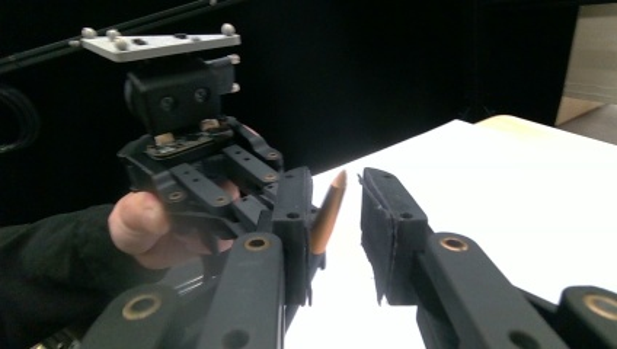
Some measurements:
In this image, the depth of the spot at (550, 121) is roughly 1204 millimeters.
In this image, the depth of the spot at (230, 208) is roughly 137 millimeters.
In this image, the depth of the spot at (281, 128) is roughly 1188 millimeters.
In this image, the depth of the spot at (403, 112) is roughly 1337 millimeters.
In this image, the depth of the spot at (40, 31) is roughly 859 millimeters.
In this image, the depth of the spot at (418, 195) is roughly 435 millimeters.
